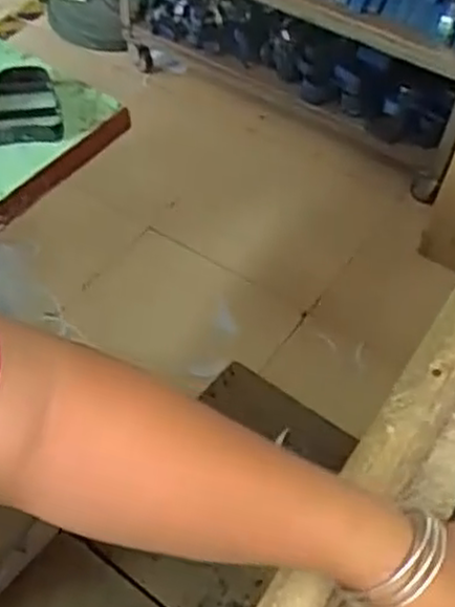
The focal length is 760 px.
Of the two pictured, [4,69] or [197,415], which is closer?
[197,415]

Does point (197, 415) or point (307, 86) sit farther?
point (307, 86)

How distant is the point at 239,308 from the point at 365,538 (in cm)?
156.5

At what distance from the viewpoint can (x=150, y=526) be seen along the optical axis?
15.58 inches

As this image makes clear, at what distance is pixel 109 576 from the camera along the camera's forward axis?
134.2 centimetres

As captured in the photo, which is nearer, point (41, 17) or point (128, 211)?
point (128, 211)

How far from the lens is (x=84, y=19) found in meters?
2.219

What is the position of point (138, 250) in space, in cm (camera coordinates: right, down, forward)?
(-22.1, -13.1, 191.0)

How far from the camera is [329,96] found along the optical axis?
6.844 feet

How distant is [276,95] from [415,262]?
0.593 m

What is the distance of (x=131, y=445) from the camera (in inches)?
15.07

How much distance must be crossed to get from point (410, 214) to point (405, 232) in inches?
1.92

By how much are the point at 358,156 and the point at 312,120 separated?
16.0 cm

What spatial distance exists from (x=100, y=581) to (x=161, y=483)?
1.041 m

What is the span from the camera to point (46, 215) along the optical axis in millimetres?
1747

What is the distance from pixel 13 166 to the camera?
107.5 centimetres

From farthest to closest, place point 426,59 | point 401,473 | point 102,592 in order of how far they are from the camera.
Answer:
1. point 426,59
2. point 102,592
3. point 401,473

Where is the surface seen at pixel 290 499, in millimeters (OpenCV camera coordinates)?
(32, 100, 386)

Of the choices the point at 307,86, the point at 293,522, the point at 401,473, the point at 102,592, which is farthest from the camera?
the point at 307,86

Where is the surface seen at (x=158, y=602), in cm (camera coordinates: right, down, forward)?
(-12.2, 53.3, 132.7)

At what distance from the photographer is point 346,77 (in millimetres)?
1970

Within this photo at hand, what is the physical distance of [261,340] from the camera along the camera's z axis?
1.923m

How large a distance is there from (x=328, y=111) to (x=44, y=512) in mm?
1862
